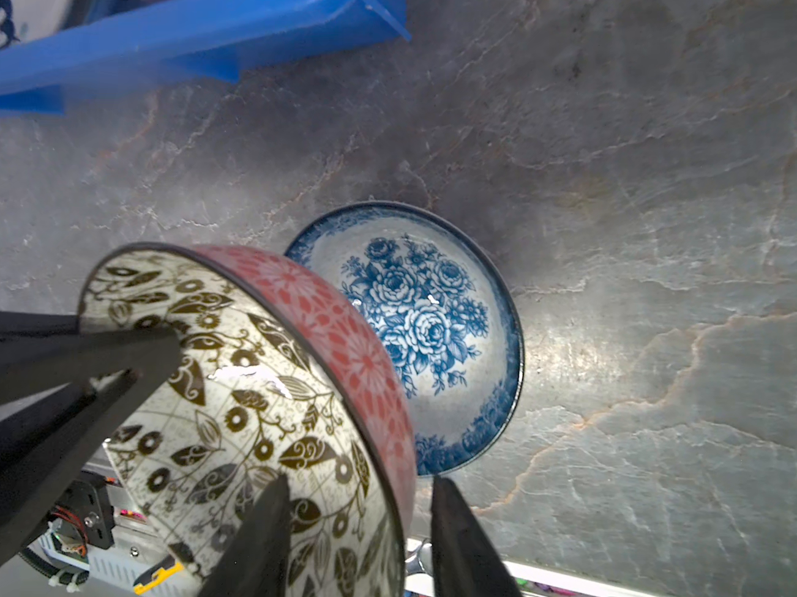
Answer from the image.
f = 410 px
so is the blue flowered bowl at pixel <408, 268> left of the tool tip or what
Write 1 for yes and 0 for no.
0

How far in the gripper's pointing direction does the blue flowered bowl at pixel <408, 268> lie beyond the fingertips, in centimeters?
roughly 12.9 centimeters

